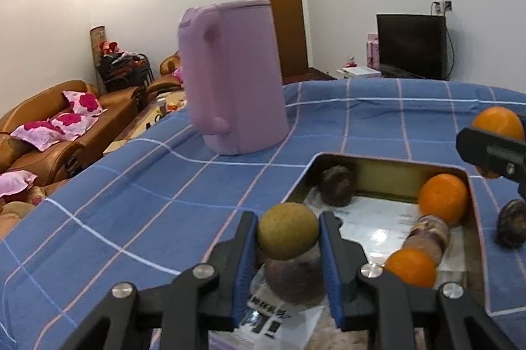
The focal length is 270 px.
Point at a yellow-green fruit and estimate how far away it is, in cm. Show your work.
Location: (288, 231)
Edges: (288, 202), (288, 259)
Apparent size = 259 - 202 = 57 px
Physical size: about 2.4 cm
Distance from the camera = focal length * physical size / apparent size = 270 * 2.4 / 57 = 11.4 cm
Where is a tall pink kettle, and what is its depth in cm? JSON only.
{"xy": [227, 43], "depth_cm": 32.1}
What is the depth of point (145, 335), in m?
0.06
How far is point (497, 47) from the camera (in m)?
1.07
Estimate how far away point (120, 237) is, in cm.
23.0
